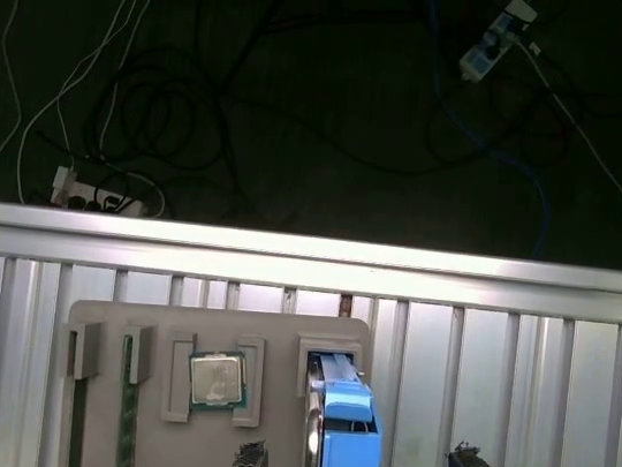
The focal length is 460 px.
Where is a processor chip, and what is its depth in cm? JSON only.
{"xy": [217, 382], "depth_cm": 29.8}
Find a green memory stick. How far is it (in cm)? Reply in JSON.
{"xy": [123, 414], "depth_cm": 28.7}
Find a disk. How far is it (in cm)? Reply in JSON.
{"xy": [348, 432], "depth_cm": 16.1}
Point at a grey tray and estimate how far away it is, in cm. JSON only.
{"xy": [278, 403], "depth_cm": 31.0}
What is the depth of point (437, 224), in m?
1.128
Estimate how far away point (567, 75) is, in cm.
112.8
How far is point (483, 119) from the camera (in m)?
1.127
